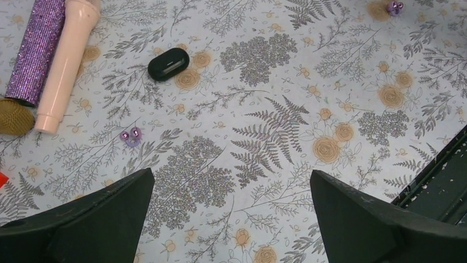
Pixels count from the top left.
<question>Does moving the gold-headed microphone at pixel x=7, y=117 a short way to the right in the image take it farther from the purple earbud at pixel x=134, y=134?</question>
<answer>no</answer>
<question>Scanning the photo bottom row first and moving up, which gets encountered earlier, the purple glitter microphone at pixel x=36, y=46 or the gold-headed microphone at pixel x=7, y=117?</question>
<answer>the gold-headed microphone</answer>
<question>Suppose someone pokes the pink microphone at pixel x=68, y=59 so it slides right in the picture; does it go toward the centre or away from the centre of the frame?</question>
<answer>toward the centre</answer>
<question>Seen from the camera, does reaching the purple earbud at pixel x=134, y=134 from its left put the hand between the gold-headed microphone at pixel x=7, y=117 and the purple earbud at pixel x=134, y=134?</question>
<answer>yes</answer>
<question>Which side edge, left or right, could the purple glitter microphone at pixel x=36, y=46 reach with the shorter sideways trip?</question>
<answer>left</answer>
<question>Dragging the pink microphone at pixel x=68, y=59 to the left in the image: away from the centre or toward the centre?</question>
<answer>away from the centre</answer>
